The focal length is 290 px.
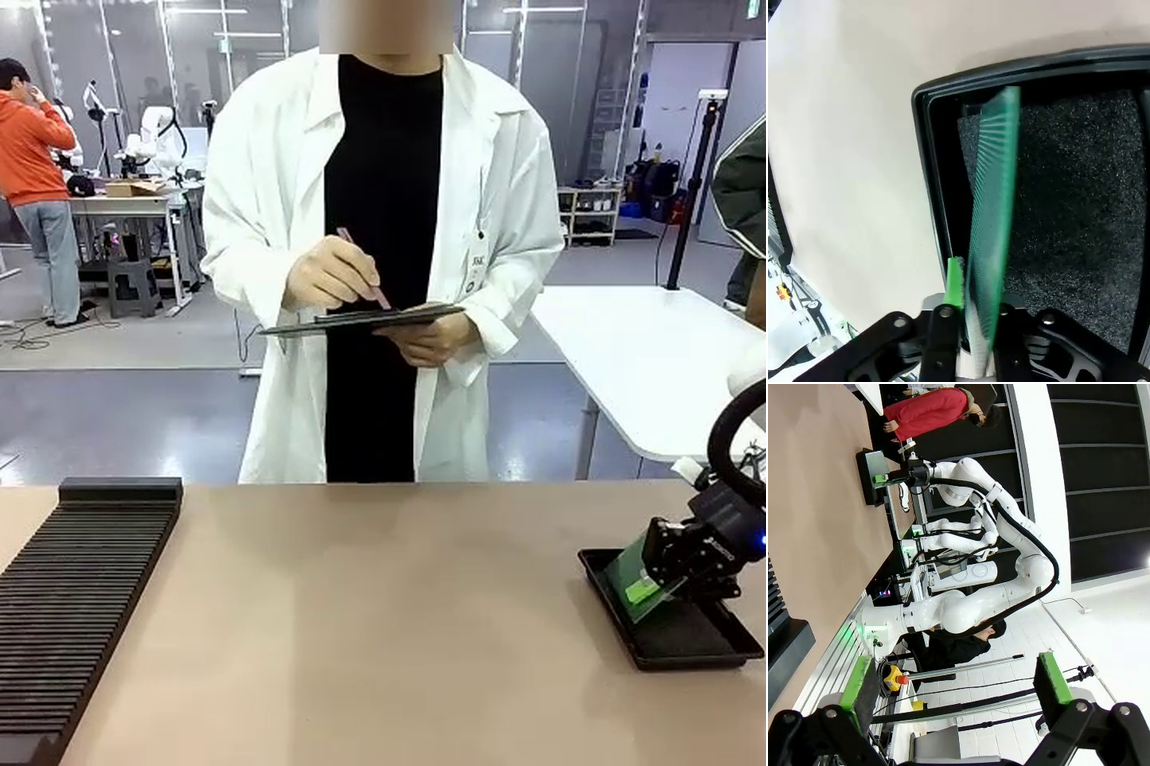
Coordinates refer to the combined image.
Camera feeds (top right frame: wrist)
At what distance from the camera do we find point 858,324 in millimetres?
463

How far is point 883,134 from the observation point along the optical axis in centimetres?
23.9

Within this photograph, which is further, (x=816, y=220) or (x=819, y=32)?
(x=816, y=220)

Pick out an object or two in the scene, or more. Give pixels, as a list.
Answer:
- PCB (991, 215)

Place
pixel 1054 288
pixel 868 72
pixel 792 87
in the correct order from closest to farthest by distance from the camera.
pixel 1054 288 → pixel 868 72 → pixel 792 87

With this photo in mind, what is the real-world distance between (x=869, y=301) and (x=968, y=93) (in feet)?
1.139

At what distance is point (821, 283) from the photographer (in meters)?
0.535

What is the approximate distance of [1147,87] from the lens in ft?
0.302

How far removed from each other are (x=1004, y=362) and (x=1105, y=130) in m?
0.099

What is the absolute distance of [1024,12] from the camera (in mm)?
130

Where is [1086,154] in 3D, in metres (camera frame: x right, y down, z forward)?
(0.057, -0.017, 0.120)

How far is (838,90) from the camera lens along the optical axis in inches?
10.67

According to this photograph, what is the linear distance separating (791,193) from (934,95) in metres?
0.470

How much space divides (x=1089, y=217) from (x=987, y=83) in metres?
0.079

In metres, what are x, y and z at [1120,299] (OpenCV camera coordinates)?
(0.083, 0.055, 0.124)

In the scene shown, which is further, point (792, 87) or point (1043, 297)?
point (792, 87)

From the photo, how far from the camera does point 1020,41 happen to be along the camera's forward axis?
0.137 m

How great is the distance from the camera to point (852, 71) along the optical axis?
0.245m
